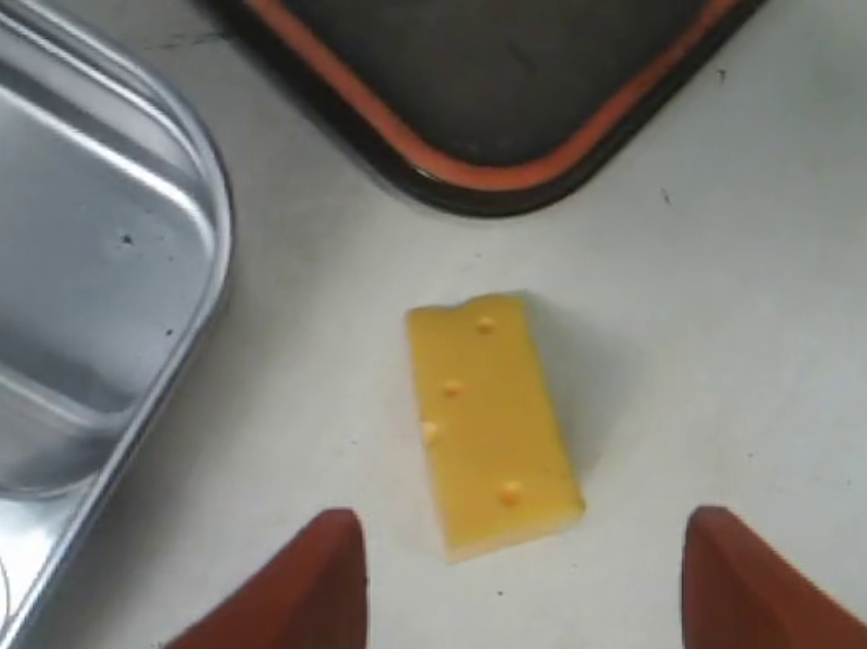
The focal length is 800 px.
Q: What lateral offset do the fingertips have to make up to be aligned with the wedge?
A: left by 0.8 cm
